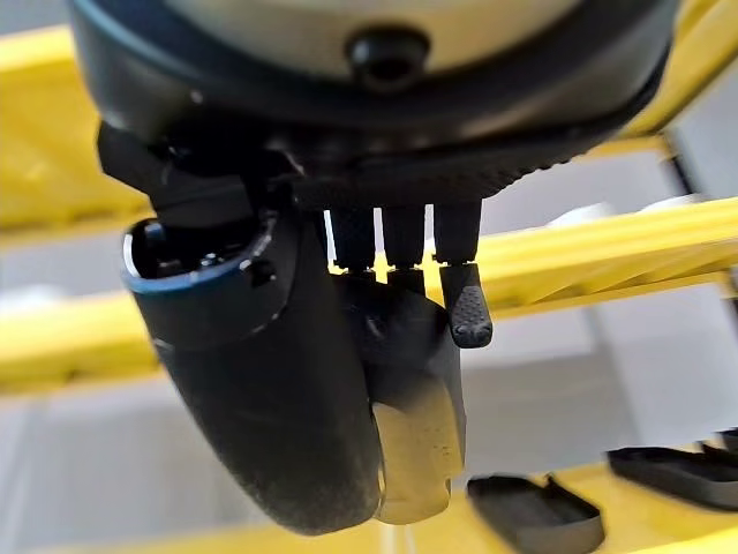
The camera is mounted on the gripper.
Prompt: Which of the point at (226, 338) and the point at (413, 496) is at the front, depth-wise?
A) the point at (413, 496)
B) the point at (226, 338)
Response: B) the point at (226, 338)

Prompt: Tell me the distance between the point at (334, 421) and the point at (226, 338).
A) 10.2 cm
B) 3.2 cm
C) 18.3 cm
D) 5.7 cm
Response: B) 3.2 cm

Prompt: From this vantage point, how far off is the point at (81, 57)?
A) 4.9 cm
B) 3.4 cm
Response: A) 4.9 cm

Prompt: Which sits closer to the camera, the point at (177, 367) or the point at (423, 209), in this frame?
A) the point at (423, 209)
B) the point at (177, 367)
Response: B) the point at (177, 367)

